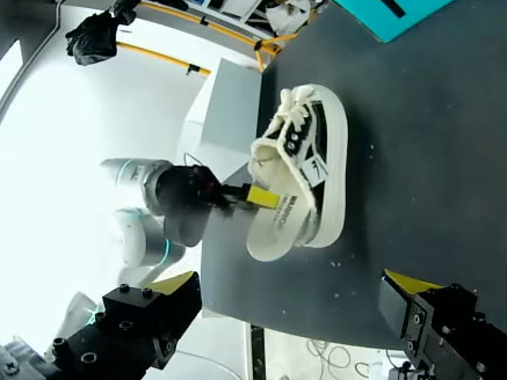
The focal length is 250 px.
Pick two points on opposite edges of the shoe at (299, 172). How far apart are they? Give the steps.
Actual size: about 13.5 cm
Edges: (249, 172), (345, 173)
Apparent size = sqrt((345 - 249)^2 + (173 - 172)^2) = 96 px
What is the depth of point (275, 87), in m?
0.588
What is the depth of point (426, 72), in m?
0.247
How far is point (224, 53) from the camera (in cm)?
203.1
